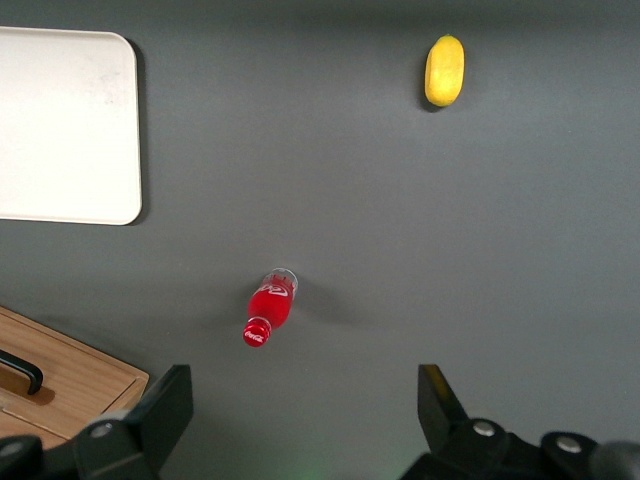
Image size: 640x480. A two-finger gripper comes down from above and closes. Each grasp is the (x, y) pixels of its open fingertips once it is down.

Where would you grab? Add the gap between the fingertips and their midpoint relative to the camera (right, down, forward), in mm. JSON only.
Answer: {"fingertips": [[240, 316], [279, 333]], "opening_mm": 49, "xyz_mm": [-74, 97, 444]}

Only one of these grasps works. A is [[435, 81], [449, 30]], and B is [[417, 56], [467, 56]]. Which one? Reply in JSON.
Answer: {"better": "B", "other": "finger_hits_object"}

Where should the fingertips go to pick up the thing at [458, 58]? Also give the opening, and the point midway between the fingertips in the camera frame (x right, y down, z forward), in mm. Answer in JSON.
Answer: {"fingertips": [[417, 71], [465, 72]], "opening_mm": 65, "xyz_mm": [158, -229, 520]}

